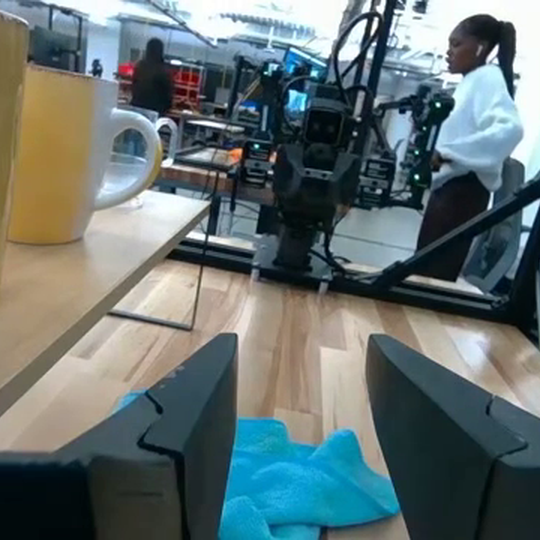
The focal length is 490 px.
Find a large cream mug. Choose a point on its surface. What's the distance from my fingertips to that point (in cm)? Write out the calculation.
Where the fingertips would meet: at (310, 358), depth ≈ 11.0 cm
Large cream mug: at (74, 122), depth ≈ 26.8 cm
Forward = object depth - fingertip depth = 26.8 - 11.0 = 15.8 cm
Right of the fingertips ≈ -11.6 cm
Down from the fingertips ≈ -10.3 cm
Straight-line distance = √(forward² + right² + down²) = √(15.8² + (-11.6)² + (-10.3)²) = 22.1 cm
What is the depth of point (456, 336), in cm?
67.2
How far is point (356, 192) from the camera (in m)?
0.614
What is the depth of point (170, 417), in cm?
6.7
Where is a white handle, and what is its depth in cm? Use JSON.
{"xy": [123, 120], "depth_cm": 29.6}
